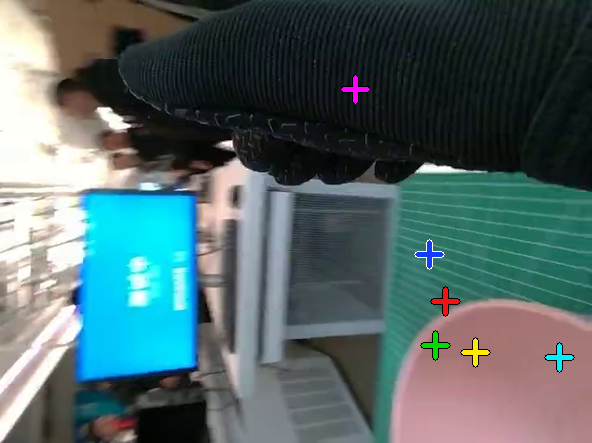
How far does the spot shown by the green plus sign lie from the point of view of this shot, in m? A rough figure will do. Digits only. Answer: 0.25
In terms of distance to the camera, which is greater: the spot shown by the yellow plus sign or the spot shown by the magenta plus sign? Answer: spot shown by the yellow plus sign
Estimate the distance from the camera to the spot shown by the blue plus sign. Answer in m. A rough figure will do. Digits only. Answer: 0.39
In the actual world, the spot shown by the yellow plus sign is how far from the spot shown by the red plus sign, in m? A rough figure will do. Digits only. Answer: 0.11
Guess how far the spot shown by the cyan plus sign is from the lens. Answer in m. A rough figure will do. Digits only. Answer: 0.22
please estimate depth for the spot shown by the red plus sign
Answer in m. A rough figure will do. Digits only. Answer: 0.36
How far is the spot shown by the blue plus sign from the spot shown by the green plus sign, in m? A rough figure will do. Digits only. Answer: 0.15
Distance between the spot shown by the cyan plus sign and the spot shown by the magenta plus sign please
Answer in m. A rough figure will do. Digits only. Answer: 0.25
